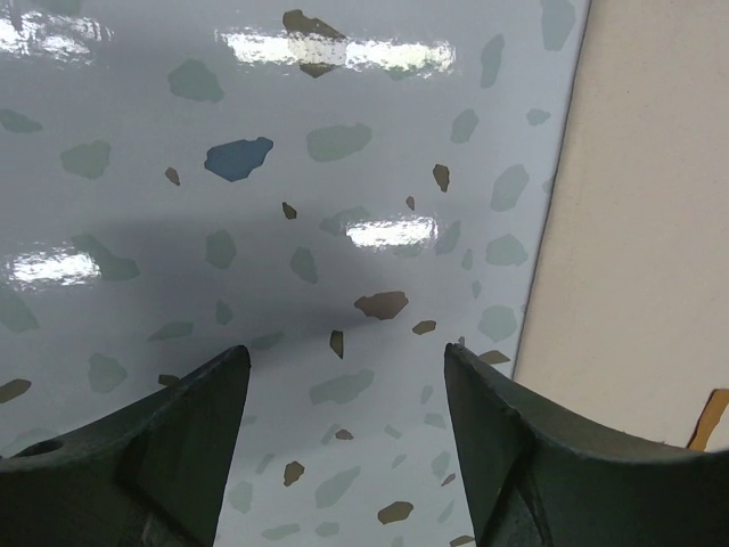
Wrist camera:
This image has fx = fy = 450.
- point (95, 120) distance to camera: 4.4 inches
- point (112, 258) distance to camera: 4.9 inches
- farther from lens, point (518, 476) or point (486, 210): point (486, 210)
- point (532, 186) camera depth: 6.7 inches
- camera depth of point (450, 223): 6.4 inches
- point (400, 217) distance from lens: 6.0 inches
